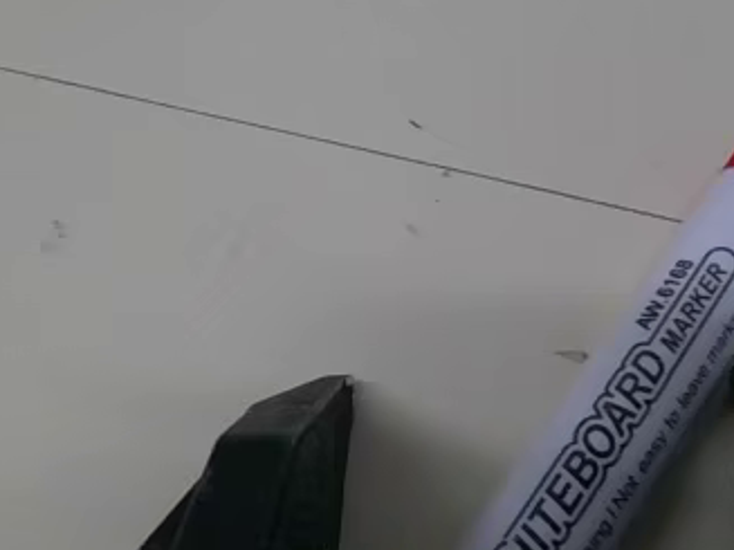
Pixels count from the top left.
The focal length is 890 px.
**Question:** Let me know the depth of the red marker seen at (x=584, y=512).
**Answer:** 8.8 cm

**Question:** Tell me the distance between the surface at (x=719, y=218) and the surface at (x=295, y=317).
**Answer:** 5.3 cm

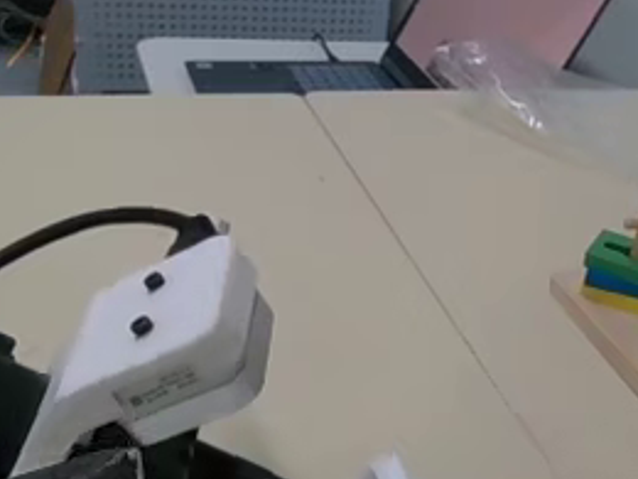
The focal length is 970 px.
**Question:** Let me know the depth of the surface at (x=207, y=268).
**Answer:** 26.6 cm

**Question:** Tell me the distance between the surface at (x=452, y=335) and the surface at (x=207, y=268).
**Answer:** 25.8 cm

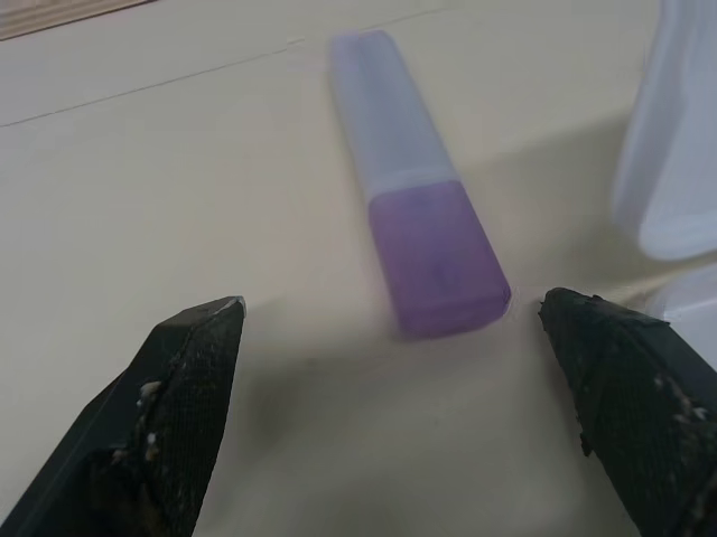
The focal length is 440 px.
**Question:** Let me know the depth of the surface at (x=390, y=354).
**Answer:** 11.0 cm

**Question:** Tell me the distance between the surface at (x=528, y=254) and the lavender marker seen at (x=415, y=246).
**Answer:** 3.2 cm

